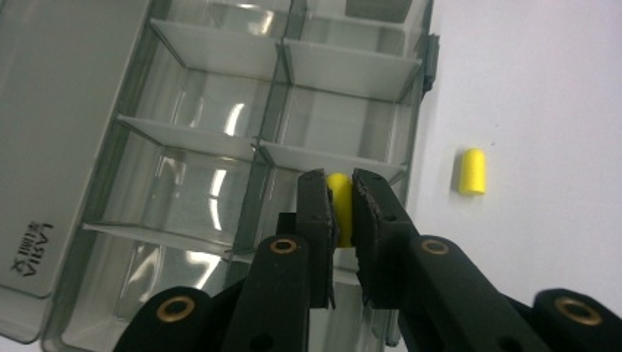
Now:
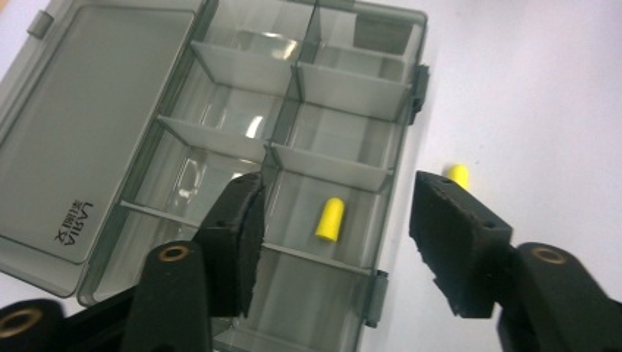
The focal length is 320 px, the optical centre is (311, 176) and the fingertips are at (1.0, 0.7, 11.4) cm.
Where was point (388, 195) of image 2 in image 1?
[403, 189]
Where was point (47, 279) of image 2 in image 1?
[8, 318]
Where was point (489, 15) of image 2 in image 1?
out of view
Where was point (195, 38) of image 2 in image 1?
[156, 16]
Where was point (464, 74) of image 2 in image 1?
[474, 41]
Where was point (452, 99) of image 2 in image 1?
[462, 71]
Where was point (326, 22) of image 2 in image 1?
out of view
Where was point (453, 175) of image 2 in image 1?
[468, 160]
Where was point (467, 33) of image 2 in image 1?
out of view
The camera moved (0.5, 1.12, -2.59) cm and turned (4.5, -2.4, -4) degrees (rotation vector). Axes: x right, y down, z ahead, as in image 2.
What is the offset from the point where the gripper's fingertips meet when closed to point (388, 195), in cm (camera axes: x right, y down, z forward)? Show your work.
Same point in image 1: (403, 189)
Lens distortion: small
With the camera's turn undone = (403, 189) rotated by (-4.5, 2.4, 4) degrees = (416, 222)
Shift in x = 416 - 388 = 28 px
Pixels from centre = 416 - 311 = 105 px
Depth = (focal length × move right - pixels from centre × move ahead) / shift = (320 × 0.5 - 105 × (-2.59)) / 28 = (160 - (-271.95)) / 28 = 431.95 / 28 = 15.4 cm
Right of the camera = (x - centre x) × depth / focal length = (388 - 311) × 15.4 / 320 = 3.7 cm
Down from the camera = (y - centre y) × depth / focal length = (195 - 176) × 15.4 / 320 = 0.9 cm
From the fingertips = (right, down, depth) - fingertips = (3.7, 0.9, 15.4) - (1.0, 0.7, 11.4) = (2.7, 0.2, 4.0) cm
If I closed now, would that point be between the fingertips? no
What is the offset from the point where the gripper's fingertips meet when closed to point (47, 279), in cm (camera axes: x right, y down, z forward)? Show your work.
Same point in image 1: (8, 318)
Lens distortion: small
With the camera's turn undone = (8, 318) rotated by (-4.5, 2.4, 4) degrees = (13, 322)
Shift in y = 322 - 279 = 43 px
Pixels from centre = 322 - 176 = 146 px
Depth = (focal length × move down - pixels from centre × move ahead) / shift = (320 × 1.12 - 146 × (-2.59)) / 43 = (358.4 - (-378.14)) / 43 = 736.54 / 43 = 17.1 cm
Right of the camera ≈ -14.3 cm
Down from the camera ≈ 5.6 cm
From the fingertips = (right, down, depth) - fingertips = (-14.3, 5.6, 17.1) - (1.0, 0.7, 11.4) = (-15.3, 4.9, 5.7) cm
If I closed now, would that point be between the fingertips? no
